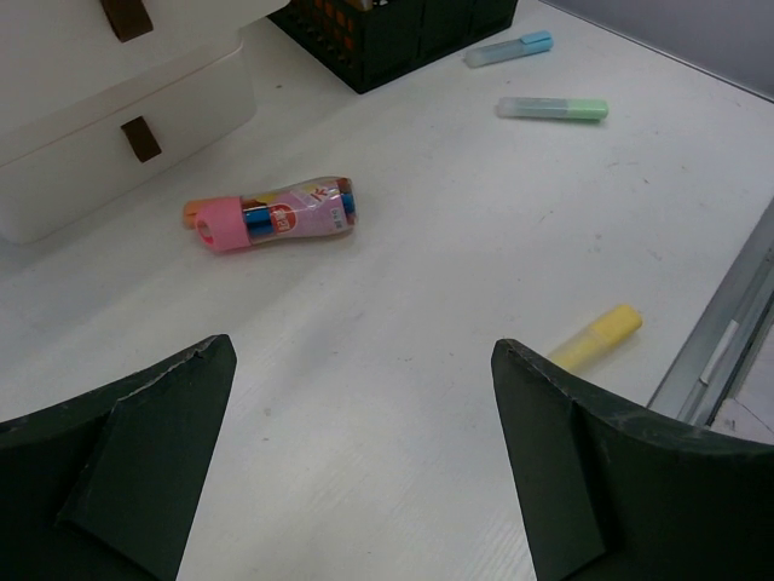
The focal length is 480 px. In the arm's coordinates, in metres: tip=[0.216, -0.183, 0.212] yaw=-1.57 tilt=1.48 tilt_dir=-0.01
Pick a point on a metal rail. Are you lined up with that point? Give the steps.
Metal rail: at (725, 328)
Spot straight below the gripper: (357, 489)
Offset right in the picture ≈ 0.304 m
Offset up in the picture ≈ 0.128 m
Picture right, in the arm's axes = (cos(yaw), sin(yaw)) = (cos(-1.57), sin(-1.57)) = (0.001, -1.000)
Picture up, in the arm's axes = (-sin(yaw), cos(yaw)) = (1.000, 0.001)
Move = offset right × picture right + offset up × picture up = 0.304 × (0.001, -1.000) + 0.128 × (1.000, 0.001) = (0.128, -0.304) m
Goal = tip + move = (0.216, -0.183) + (0.128, -0.304) = (0.344, -0.487) m
Distance to move = √(0.128² + (-0.304)²) = 0.330 m
Lined up (within 0.02 m)? 0.330 ≥ 0.02, so no
